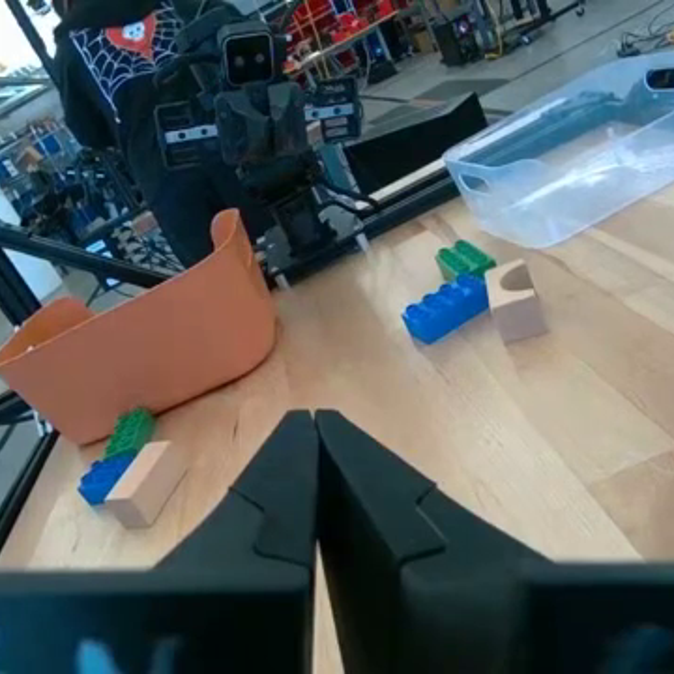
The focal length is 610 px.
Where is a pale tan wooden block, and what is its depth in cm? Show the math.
Position in the image: (141, 493)
Opposite edges: (121, 521), (173, 448)
Apparent span = √((173 - 121)² + (521 - 448)²) = 90 px
True span ≈ 6.7 cm
Distance from the camera = focal length × true span / apparent span = 610 × 6.7 / 90 = 45.4 cm
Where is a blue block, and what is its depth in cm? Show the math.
Position in the image: (448, 307)
Opposite edges: (411, 331), (484, 285)
Apparent span = √((484 - 411)² + (331 - 285)²) = 86 px
True span ≈ 6.4 cm
Distance from the camera = focal length × true span / apparent span = 610 × 6.4 / 86 = 45.4 cm
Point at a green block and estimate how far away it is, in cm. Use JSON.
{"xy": [137, 422], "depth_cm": 54.8}
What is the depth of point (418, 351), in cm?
45.8
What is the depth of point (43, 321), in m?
0.66
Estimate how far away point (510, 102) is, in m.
3.76
